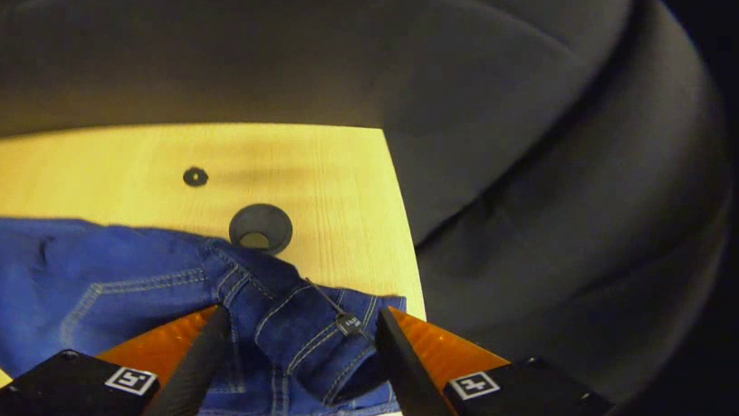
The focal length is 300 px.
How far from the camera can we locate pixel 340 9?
0.175 m

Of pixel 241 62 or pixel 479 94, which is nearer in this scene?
pixel 241 62

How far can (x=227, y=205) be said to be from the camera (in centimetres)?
27.1

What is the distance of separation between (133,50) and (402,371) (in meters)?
0.302

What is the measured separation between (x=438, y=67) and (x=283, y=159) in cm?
20.8

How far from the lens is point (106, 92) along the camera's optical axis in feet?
0.577

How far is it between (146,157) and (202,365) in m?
0.297

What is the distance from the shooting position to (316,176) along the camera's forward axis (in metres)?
0.319

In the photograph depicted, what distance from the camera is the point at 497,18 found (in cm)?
19.9

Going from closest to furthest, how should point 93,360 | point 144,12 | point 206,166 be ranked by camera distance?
point 93,360 < point 144,12 < point 206,166

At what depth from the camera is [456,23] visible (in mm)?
205

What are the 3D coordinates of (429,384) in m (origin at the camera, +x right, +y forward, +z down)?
(0.024, 0.080, 0.066)

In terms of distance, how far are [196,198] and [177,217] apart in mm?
32

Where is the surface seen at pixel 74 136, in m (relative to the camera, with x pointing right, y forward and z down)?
(-0.392, 0.228, -0.111)

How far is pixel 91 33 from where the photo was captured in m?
0.103

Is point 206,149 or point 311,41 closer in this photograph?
point 311,41

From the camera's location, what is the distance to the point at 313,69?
0.240 m

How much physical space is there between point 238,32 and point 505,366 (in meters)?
0.278

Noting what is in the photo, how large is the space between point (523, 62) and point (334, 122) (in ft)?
0.820

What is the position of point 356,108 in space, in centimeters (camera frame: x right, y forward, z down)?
(-1.1, 31.9, -13.0)

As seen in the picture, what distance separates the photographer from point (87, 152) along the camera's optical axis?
230 mm

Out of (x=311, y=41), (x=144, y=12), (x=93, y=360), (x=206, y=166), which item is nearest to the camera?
(x=93, y=360)

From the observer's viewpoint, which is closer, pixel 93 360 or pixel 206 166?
pixel 93 360
